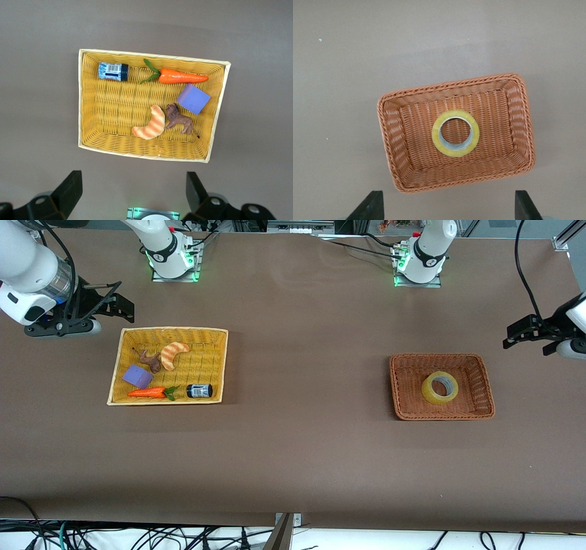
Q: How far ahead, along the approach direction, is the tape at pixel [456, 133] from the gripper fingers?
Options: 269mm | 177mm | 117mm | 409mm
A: 409mm
